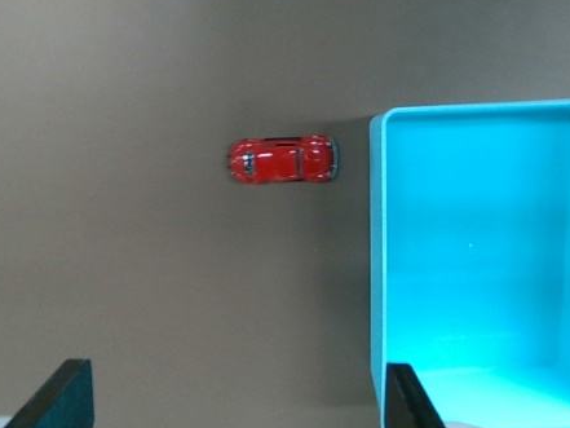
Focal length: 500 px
Seen from the camera, point (416, 223) lies at a depth of 52.2cm.
The image puts point (238, 75) at a depth of 48.7cm.
The estimated depth of point (310, 417) from the camera is 57.6cm.
Looking through the camera, point (301, 172) is about 50.1cm away.
The scene depth at point (295, 376) is 56.5cm.
The image puts point (272, 325) at a depth of 55.0cm.
From point (310, 417) to point (416, 223) it is 25.1cm.
Seen from the camera, point (212, 245) lies at a depth of 52.7cm.
